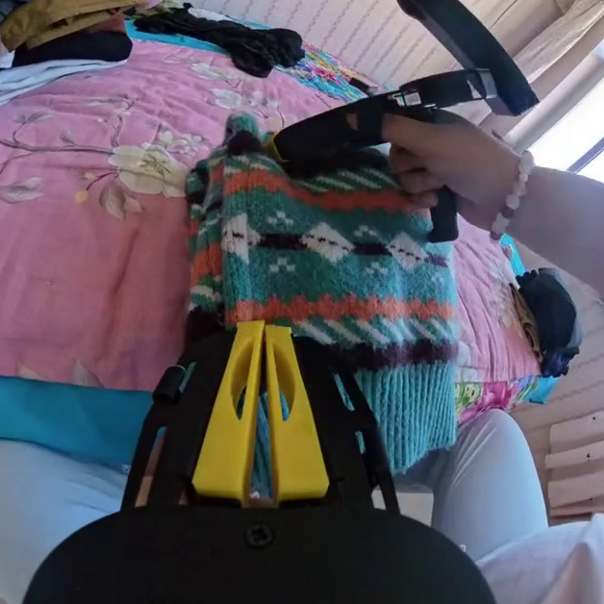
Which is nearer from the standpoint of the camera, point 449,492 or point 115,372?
point 115,372

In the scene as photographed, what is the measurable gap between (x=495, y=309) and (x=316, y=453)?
651mm

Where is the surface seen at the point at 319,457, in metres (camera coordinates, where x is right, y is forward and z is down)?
(0.006, 0.065, 0.041)

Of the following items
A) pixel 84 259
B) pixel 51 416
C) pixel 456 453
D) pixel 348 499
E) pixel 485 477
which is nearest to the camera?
pixel 348 499

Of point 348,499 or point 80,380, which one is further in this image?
point 80,380

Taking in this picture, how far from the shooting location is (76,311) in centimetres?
15.3

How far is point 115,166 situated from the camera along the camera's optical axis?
0.216 metres

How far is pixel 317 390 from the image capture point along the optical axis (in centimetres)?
8.7

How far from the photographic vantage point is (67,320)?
0.148 metres

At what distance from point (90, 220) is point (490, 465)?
2.006 feet

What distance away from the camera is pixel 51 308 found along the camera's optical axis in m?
0.143

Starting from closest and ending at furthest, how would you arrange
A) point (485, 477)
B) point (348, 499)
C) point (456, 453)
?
point (348, 499), point (485, 477), point (456, 453)

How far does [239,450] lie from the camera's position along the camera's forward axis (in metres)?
0.065

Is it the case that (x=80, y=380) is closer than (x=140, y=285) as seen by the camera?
Yes

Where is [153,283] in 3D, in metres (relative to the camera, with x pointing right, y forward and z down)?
(-0.118, 0.195, -0.017)

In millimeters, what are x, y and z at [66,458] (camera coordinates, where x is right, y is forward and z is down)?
(-172, 129, 114)

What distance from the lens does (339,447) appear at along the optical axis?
68 millimetres

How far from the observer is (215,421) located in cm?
7.1

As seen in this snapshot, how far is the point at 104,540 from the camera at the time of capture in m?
0.032

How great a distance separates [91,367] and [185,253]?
0.402ft

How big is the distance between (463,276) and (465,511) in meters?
0.422

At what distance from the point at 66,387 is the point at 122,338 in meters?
0.056

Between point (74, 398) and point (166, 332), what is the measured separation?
3.43 inches
